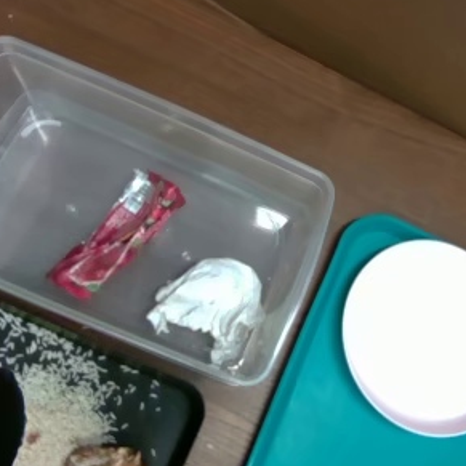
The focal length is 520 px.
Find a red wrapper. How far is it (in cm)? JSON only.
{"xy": [151, 199], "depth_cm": 47.9}
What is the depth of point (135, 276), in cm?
48.8
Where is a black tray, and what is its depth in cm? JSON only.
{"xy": [159, 410], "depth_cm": 46.1}
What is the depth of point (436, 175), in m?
0.585
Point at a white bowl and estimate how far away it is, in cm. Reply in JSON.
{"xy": [433, 340], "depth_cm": 52.2}
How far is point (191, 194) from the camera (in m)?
0.522
